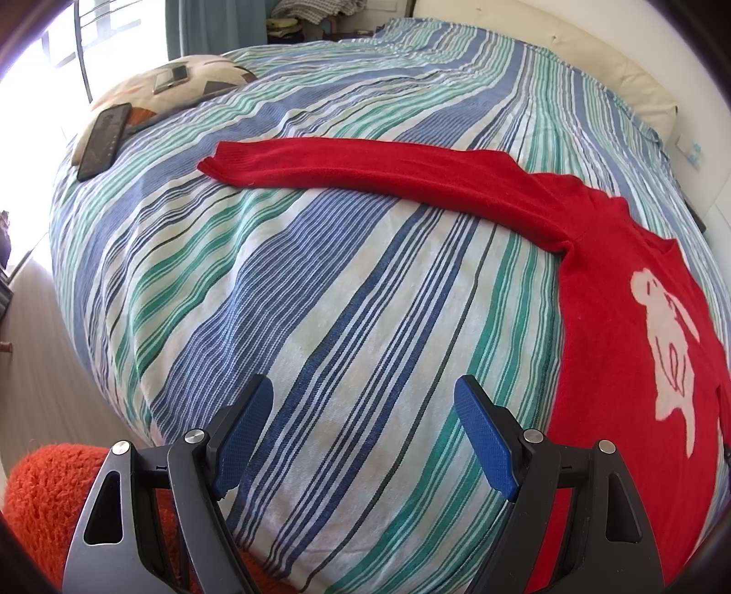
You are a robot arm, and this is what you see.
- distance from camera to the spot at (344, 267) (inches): 6.4
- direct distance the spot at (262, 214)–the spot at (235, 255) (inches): 1.5
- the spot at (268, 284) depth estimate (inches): 5.9
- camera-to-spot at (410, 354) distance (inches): 5.4
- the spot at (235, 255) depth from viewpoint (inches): 6.5
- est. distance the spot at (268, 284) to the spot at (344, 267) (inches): 1.8
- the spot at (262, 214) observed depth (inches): 7.2
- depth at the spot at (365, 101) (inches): 12.3
